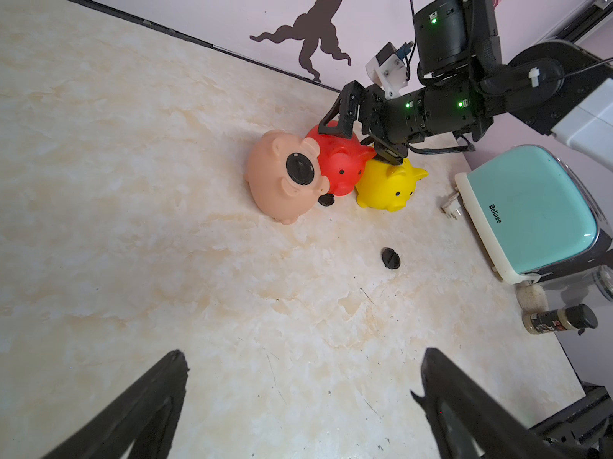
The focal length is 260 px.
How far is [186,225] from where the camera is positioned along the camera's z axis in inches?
13.25

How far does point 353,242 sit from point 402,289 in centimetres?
11.6

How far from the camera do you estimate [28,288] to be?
246 mm

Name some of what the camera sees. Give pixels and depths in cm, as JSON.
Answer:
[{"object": "peach-pink pig", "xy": [285, 176], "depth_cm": 32.1}, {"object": "yellow pig", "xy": [388, 186], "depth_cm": 43.8}]

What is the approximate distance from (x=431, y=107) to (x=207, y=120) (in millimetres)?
337

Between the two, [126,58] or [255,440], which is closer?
[255,440]

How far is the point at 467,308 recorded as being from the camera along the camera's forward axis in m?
0.512

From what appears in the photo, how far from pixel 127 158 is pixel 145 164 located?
0.023m

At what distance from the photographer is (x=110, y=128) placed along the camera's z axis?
34.3 centimetres

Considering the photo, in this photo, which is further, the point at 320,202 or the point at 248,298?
the point at 320,202

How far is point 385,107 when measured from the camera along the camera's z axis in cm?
34.3

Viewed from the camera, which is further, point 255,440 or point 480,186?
point 480,186

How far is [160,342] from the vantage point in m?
0.276

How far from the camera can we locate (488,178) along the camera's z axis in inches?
24.58

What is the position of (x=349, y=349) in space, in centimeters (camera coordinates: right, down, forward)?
(6.0, 15.8, 37.0)

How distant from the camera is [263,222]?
39.1 centimetres

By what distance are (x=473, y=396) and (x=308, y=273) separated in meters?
0.320

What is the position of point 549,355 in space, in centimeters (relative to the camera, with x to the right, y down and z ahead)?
(51.1, 24.8, 56.1)
